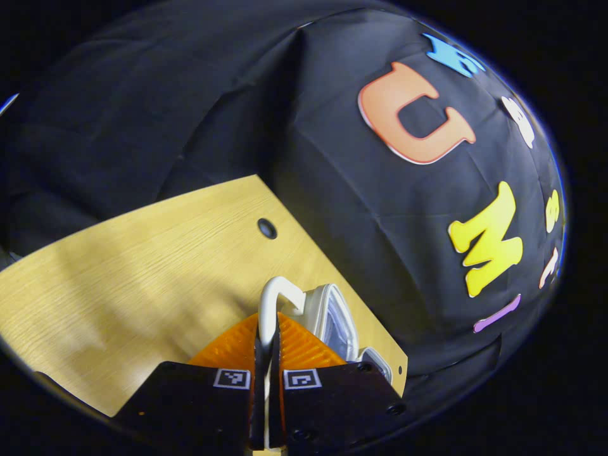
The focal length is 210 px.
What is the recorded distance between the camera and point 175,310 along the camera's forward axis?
0.181 meters

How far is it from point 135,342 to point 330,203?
0.508m

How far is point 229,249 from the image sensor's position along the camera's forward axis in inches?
12.33

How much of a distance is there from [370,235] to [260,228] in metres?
0.295

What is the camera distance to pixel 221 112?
447mm

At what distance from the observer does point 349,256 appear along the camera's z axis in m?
0.566

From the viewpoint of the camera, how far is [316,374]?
0.061 metres

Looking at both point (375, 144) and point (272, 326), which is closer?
point (272, 326)

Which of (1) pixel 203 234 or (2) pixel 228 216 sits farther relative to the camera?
(2) pixel 228 216

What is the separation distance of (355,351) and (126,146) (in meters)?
0.753

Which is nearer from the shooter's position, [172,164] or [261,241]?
[261,241]

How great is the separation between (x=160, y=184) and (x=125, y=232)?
468mm

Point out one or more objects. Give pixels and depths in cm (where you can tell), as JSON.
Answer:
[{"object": "wooden table", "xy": [133, 285], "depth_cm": 15.8}, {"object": "small suitcase", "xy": [340, 317]}]

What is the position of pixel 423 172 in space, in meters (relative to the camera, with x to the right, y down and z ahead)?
(0.316, -0.160, 0.445)

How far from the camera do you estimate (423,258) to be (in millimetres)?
514

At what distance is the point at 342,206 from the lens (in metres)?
0.517

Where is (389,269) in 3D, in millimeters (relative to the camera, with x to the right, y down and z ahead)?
(256, 135, 553)

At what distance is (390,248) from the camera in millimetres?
530
